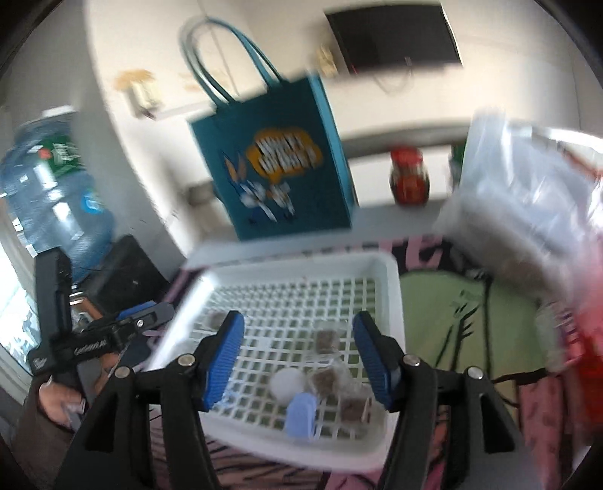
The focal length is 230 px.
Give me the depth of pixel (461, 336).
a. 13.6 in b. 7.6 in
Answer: b.
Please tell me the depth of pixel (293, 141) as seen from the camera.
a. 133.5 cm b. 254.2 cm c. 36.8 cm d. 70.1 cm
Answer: c.
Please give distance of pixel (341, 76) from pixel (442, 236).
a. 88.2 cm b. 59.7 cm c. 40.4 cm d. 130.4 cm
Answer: d.
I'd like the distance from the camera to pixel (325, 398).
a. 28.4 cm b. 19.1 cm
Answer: b.
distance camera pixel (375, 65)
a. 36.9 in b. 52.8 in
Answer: a.
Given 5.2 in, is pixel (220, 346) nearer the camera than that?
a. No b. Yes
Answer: b.
